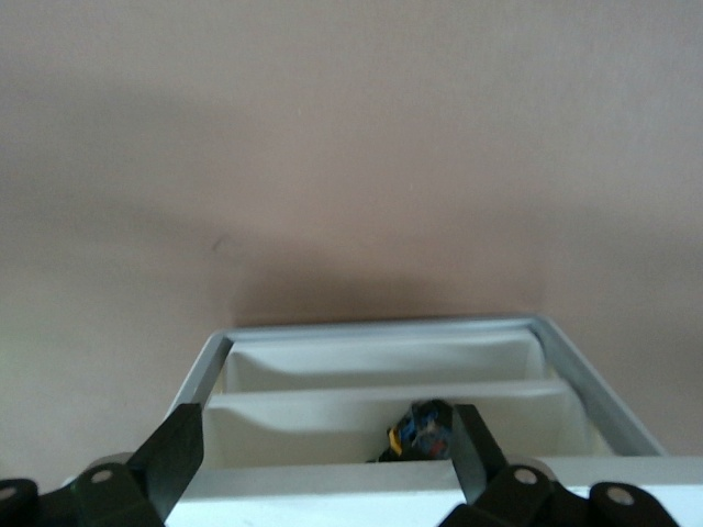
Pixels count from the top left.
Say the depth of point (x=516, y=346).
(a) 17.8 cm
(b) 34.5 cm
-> (b)
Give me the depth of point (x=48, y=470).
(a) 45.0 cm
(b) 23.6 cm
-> (a)
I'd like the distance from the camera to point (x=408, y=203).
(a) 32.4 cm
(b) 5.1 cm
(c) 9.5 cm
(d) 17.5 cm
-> (a)
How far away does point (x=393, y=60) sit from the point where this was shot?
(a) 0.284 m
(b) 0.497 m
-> (a)
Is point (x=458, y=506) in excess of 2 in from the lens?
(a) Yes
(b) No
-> (a)
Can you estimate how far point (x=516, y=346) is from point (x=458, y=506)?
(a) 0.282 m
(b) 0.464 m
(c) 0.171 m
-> (a)
